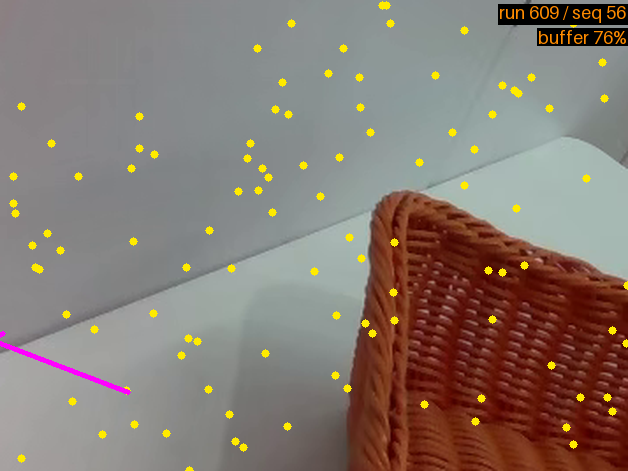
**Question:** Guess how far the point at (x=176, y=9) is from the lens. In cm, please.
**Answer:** 42.8 cm

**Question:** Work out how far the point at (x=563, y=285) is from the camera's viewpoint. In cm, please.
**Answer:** 51.6 cm

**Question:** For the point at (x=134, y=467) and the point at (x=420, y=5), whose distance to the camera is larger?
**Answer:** the point at (x=420, y=5)

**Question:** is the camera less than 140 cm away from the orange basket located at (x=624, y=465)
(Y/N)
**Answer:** Y

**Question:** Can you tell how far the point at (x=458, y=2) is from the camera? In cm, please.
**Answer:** 60.8 cm

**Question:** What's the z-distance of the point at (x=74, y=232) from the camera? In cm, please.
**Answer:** 48.2 cm

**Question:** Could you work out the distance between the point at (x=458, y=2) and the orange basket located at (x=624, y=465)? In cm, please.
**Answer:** 27.1 cm

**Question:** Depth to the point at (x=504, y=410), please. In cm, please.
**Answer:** 54.7 cm

